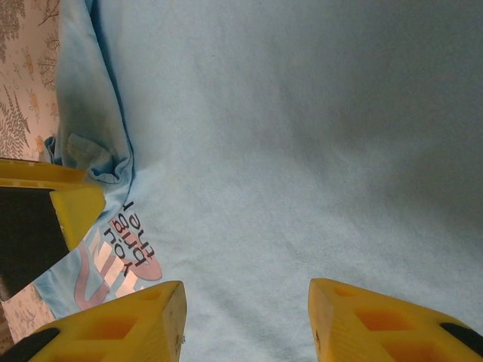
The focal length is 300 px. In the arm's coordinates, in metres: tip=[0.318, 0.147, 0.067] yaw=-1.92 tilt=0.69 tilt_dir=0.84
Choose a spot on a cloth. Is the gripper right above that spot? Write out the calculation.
Cloth: pixel (306, 135)
Going straight down, the gripper lands at: (317, 239)
Error right in the image: about -0.006 m
Error up in the image: about 0.047 m
Image right, in the arm's axes = (cos(yaw), sin(yaw)) = (cos(-1.92), sin(-1.92)) = (-0.342, -0.940)
Image up, in the arm's axes = (-sin(yaw), cos(yaw)) = (0.940, -0.342)
Move = error right * image right + error up * image up = -0.006 * (-0.342, -0.940) + 0.047 * (0.940, -0.342) = (0.046, -0.010) m
New position = tip + move = (0.318, 0.147) + (0.046, -0.010) = (0.364, 0.137) m
Distance to move = sqrt(0.046^2 + (-0.010)^2) = 0.047 m
Lined up (within 0.02 m)? 0.047 >= 0.02, so no
